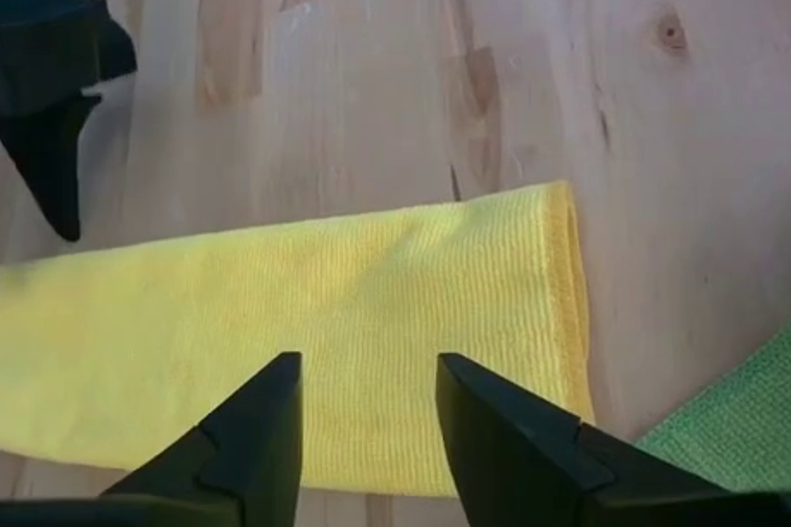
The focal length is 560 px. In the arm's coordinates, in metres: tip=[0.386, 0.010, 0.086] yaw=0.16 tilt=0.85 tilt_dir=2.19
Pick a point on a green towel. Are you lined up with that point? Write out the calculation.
Green towel: at (778, 429)
Going straight down, the gripper lands at: (489, 432)
Offset right in the picture ≈ 0.078 m
Offset up in the picture ≈ -0.005 m
Picture right, in the arm's axes = (cos(yaw), sin(yaw)) = (cos(0.16), sin(0.16)) = (0.987, 0.159)
Picture up, in the arm's axes = (-sin(yaw), cos(yaw)) = (-0.159, 0.987)
Move = offset right × picture right + offset up × picture up = 0.078 × (0.987, 0.159) + (-0.005) × (-0.159, 0.987) = (0.078, 0.007) m
New position = tip + move = (0.386, 0.010) + (0.078, 0.007) = (0.464, 0.017) m
Length of the move = √(0.078² + 0.007²) = 0.078 m
Lined up (within 0.02 m)? 0.078 ≥ 0.02, so no
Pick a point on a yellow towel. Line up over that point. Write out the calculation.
Yellow towel: at (119, 336)
Going straight down, the gripper lands at: (489, 432)
Offset right in the picture ≈ -0.150 m
Offset up in the picture ≈ 0.046 m
Picture right, in the arm's axes = (cos(yaw), sin(yaw)) = (cos(0.16), sin(0.16)) = (0.987, 0.159)
Picture up, in the arm's axes = (-sin(yaw), cos(yaw)) = (-0.159, 0.987)
Move = offset right × picture right + offset up × picture up = -0.150 × (0.987, 0.159) + 0.046 × (-0.159, 0.987) = (-0.155, 0.022) m
New position = tip + move = (0.386, 0.010) + (-0.155, 0.022) = (0.231, 0.032) m
Length of the move = √((-0.155)² + 0.022²) = 0.157 m
Lined up already (within 0.02 m)? 0.157 ≥ 0.02, so no
